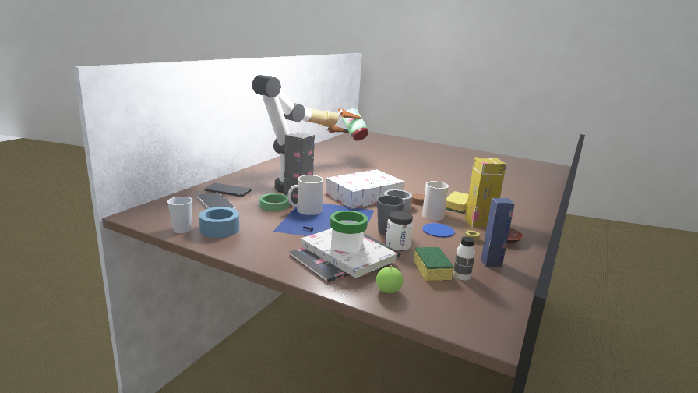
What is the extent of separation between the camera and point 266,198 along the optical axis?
1.536 meters

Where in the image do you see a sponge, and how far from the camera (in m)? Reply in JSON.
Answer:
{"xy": [457, 202], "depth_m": 1.556}

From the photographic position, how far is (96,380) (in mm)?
1733

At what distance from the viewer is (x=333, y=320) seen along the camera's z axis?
2175 mm

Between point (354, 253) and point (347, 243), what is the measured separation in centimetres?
3.0

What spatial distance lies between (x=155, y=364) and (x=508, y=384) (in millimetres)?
1348

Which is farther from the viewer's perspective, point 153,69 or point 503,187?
point 503,187

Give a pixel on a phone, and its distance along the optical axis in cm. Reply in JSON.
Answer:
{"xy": [214, 200], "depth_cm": 150.3}

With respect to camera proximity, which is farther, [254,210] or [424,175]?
[424,175]

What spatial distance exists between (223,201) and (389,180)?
1.871 feet

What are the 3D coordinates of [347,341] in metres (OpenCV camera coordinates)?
(-0.005, 0.635, 2.037)

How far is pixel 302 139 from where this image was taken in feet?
4.806

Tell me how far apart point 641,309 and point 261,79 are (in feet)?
7.414

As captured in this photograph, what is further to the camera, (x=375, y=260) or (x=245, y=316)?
(x=245, y=316)

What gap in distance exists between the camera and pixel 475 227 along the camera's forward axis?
145.0 cm

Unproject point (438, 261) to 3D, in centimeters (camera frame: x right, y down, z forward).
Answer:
(22.1, 16.0, 113.8)

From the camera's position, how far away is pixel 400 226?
4.043 feet

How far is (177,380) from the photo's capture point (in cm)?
175.8

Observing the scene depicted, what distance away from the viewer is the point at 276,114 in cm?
151.5
